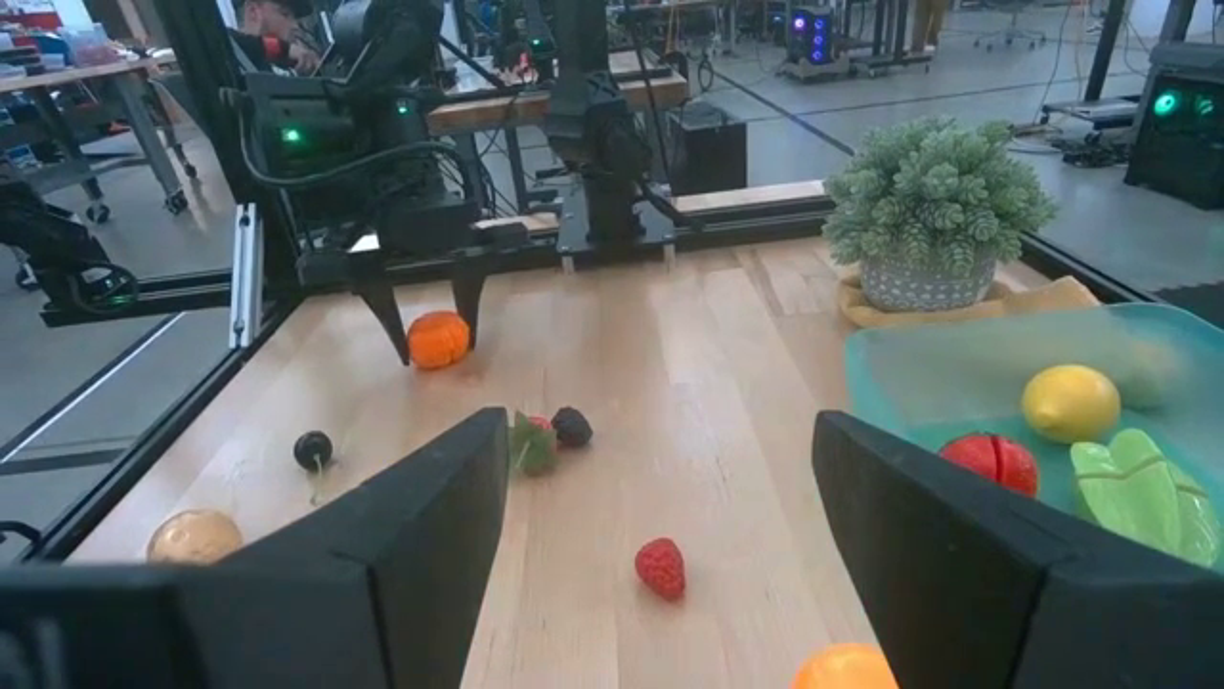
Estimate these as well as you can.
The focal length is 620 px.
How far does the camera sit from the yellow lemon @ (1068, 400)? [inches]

13.1 in

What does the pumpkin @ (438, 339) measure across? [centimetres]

4.9 cm

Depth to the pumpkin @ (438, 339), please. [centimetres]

50.2 cm

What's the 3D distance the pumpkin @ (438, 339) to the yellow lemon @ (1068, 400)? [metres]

0.426 m

